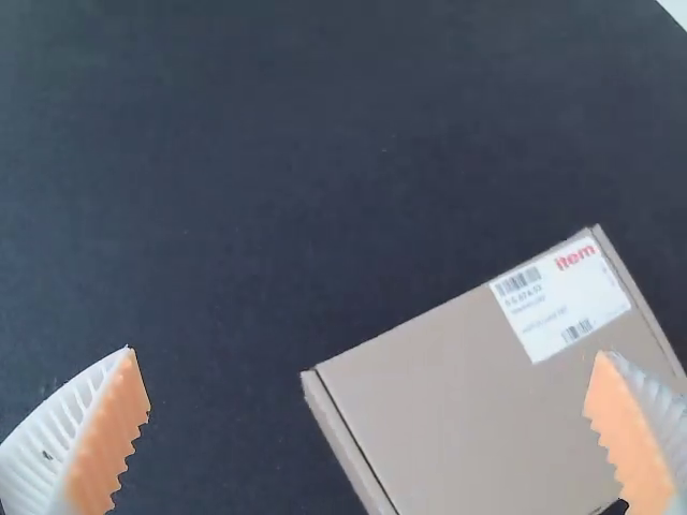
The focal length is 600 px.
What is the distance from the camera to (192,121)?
1.355 ft

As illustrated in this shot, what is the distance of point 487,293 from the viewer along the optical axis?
27.7 centimetres

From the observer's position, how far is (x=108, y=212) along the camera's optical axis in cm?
37.8

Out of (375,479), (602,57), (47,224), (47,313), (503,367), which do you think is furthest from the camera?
(602,57)

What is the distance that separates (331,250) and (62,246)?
7.56 inches

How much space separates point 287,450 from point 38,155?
11.78 inches

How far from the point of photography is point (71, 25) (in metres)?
0.45

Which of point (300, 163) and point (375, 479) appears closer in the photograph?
point (375, 479)

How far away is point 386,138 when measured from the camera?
0.42 m

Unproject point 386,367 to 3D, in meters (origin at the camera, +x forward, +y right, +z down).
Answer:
(0.260, 0.007, 0.044)

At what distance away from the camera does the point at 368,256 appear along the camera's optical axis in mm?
380

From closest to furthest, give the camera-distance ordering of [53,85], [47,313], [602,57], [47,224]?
1. [47,313]
2. [47,224]
3. [53,85]
4. [602,57]

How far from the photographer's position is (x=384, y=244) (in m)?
0.38

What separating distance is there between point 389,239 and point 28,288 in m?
0.26

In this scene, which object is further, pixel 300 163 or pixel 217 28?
pixel 217 28

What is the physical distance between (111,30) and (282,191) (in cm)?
24.9

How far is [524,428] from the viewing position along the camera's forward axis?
9.93 inches

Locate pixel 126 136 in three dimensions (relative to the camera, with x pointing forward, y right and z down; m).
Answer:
(0.404, -0.185, -0.099)

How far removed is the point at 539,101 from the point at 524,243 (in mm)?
134

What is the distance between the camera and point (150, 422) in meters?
0.33

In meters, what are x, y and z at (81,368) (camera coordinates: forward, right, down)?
(0.333, -0.185, 0.064)

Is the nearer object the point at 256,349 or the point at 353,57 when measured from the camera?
the point at 256,349

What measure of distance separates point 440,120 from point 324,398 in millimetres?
253
